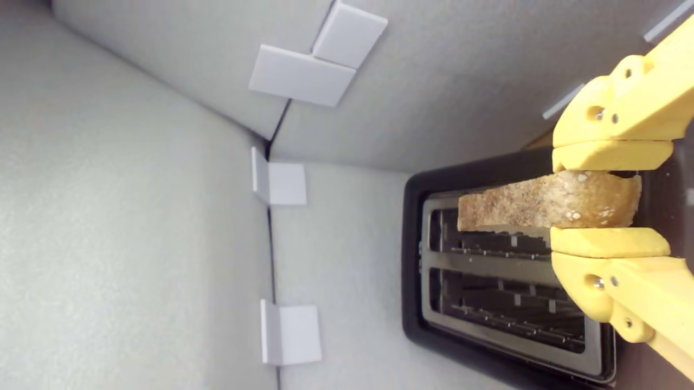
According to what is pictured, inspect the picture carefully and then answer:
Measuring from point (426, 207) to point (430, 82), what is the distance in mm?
174

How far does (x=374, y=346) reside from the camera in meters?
0.593

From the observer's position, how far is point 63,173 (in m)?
0.344

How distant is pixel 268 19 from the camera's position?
1.432 feet

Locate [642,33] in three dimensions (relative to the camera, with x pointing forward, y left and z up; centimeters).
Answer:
(49.9, -38.9, 22.0)

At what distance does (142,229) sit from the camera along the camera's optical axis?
1.278 feet

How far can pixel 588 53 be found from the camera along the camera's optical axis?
0.528 metres

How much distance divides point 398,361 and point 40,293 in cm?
46.5

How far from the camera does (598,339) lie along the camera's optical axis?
1.076 feet

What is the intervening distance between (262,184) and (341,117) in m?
0.163

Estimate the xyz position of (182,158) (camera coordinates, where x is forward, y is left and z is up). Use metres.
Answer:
(0.474, 0.182, 0.056)

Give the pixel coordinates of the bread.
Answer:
(547, 206)

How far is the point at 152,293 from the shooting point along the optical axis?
374 mm

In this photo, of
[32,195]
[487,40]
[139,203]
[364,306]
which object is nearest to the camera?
[32,195]

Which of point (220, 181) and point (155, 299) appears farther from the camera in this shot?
point (220, 181)

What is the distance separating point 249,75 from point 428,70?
0.773 ft

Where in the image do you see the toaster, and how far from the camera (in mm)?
(415,260), 558 mm

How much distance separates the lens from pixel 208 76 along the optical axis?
0.505 meters

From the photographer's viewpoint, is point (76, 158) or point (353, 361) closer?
point (76, 158)
